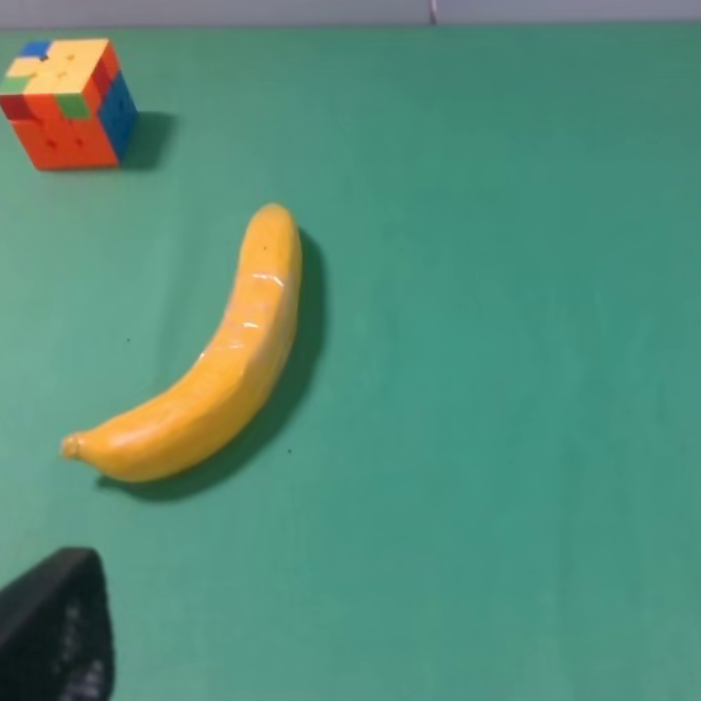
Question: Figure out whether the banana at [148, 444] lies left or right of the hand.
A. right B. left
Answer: B

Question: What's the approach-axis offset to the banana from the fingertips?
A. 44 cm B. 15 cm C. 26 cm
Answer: C

